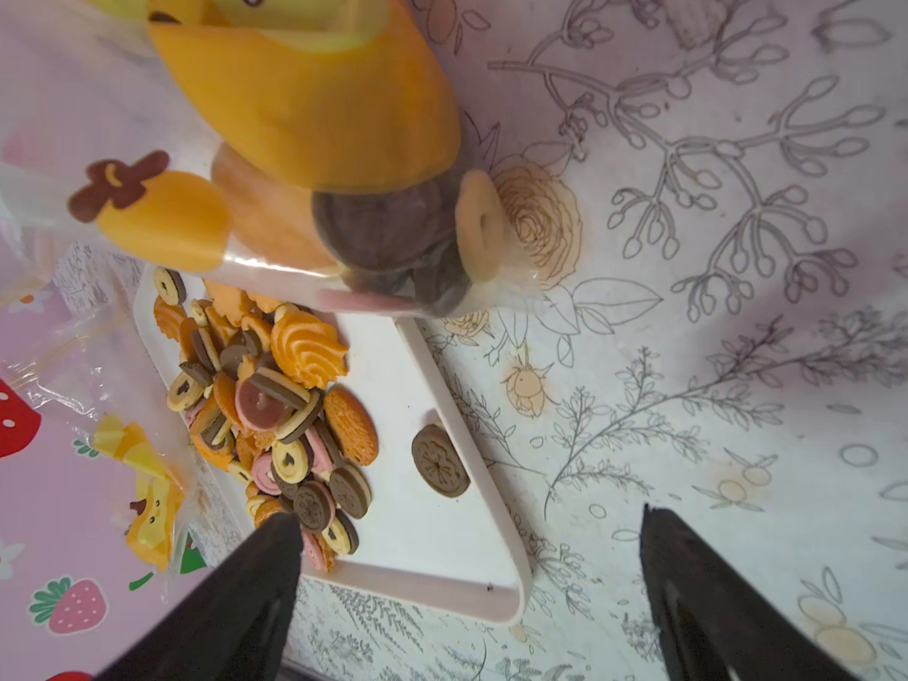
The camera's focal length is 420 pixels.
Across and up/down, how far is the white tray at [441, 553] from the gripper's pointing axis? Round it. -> left by 2 centimetres and down by 12 centimetres
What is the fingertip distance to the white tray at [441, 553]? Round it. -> 15 centimetres
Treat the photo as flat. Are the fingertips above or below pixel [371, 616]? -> above
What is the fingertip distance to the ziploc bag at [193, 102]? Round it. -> 11 centimetres
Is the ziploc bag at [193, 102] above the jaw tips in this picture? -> yes
